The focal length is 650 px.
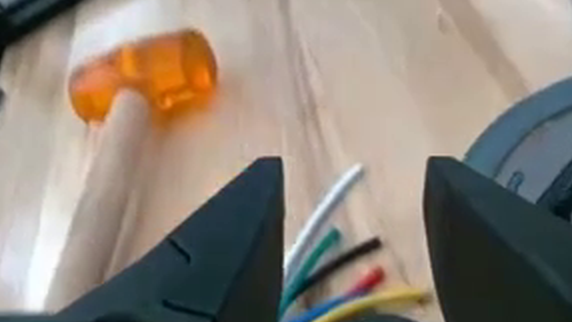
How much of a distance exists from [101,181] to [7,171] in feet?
0.576

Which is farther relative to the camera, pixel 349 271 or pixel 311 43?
pixel 311 43

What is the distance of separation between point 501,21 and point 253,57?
0.572ft

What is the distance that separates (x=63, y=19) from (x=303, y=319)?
1.614ft

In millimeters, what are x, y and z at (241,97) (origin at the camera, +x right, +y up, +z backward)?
(-30, 43, -427)

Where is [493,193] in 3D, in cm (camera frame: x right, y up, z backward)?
(2.8, -0.4, -8.8)

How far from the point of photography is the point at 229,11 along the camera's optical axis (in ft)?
1.659

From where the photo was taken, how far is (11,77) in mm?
639

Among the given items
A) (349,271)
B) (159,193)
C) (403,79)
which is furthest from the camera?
(159,193)

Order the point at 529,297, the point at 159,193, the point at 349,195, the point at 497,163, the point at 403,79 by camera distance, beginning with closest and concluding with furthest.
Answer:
the point at 529,297, the point at 497,163, the point at 349,195, the point at 403,79, the point at 159,193

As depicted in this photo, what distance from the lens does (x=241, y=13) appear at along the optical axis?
495 millimetres

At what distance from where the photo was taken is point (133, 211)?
40.9cm

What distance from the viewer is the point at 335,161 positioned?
350 millimetres

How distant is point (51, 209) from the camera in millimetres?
458

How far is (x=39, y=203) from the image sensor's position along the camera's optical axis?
471mm

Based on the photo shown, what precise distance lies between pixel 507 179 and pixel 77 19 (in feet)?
1.792

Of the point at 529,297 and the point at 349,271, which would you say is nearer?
the point at 529,297

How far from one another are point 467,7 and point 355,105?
0.088 meters

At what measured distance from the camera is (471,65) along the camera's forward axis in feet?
1.120

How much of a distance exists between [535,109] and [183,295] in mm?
177

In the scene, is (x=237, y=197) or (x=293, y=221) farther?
(x=293, y=221)

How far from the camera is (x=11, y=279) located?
0.433 meters

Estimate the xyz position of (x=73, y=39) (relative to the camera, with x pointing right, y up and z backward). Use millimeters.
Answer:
(-207, 119, -620)
